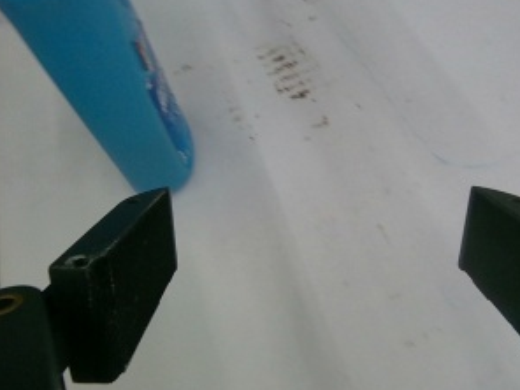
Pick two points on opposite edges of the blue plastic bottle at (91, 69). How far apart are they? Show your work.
Actual span ~ 4.8 cm
Endpoints: (62, 92), (142, 30)
Span in pixels = sqrt((142 - 62)**2 + (92 - 30)**2) = 101 px
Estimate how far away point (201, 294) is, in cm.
23.3
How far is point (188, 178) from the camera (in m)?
0.267
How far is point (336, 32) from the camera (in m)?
0.343
